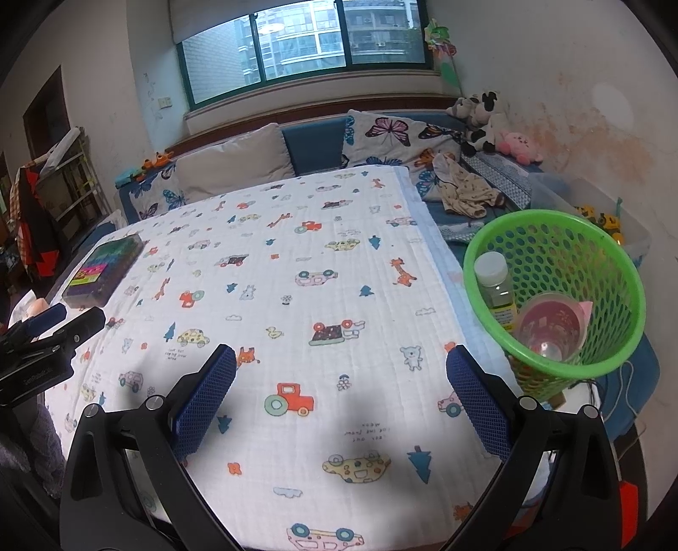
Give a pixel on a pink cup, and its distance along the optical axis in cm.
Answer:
(551, 331), 26.1 cm

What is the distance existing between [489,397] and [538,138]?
4.237 ft

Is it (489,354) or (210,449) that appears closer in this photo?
(210,449)

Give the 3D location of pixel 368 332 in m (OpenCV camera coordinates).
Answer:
(0.027, 0.058, 0.255)

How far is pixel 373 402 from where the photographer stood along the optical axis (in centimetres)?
19.9

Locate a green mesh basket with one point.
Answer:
(610, 360)

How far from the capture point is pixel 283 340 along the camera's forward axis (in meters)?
0.260

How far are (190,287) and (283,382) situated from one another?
22.8cm

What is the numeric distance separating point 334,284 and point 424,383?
15.9cm

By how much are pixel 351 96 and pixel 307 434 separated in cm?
199.0

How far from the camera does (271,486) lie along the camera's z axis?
0.148 metres

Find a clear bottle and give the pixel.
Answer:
(498, 293)

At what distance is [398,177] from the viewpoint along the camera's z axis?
536 mm

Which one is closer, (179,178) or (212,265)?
(212,265)

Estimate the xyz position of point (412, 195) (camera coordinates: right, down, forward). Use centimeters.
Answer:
(13.5, -14.8, 47.0)

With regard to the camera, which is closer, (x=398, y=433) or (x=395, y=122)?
(x=398, y=433)

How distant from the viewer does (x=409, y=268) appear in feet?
1.036

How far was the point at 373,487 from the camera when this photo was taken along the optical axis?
14.3 centimetres

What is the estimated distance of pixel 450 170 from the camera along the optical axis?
103.3 centimetres

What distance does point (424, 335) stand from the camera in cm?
24.2
